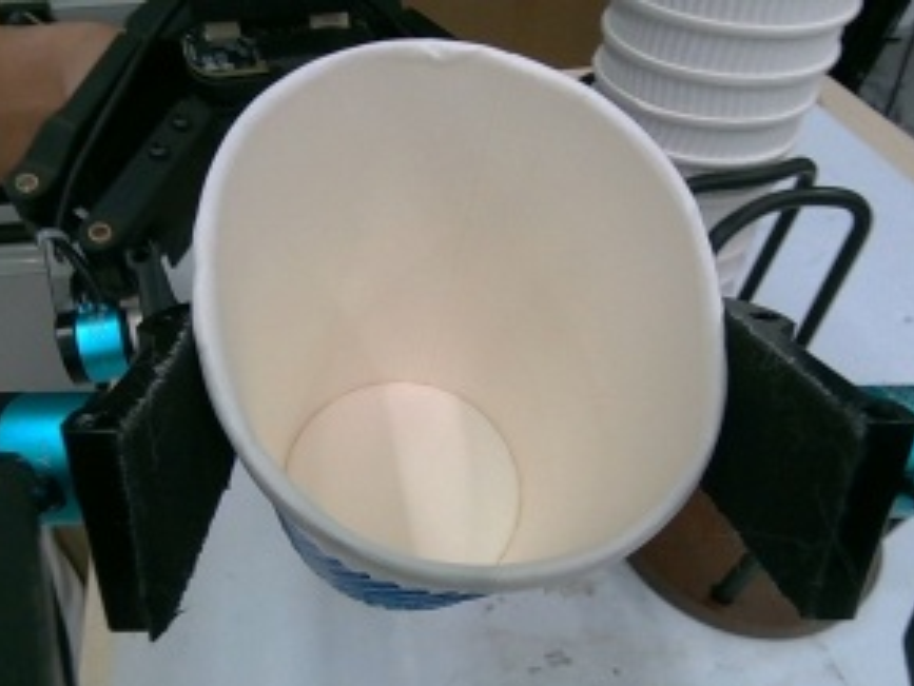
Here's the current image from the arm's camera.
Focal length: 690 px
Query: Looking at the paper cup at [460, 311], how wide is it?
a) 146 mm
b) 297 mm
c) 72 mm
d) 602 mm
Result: c
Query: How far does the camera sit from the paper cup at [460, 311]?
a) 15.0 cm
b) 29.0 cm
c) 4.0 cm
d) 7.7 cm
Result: a
